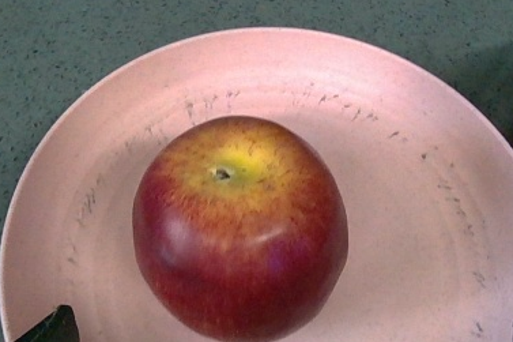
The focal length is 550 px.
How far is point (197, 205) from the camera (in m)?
0.169
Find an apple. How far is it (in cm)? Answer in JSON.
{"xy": [238, 226], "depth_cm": 16.6}
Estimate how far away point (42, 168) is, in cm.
23.3
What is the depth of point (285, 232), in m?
0.167
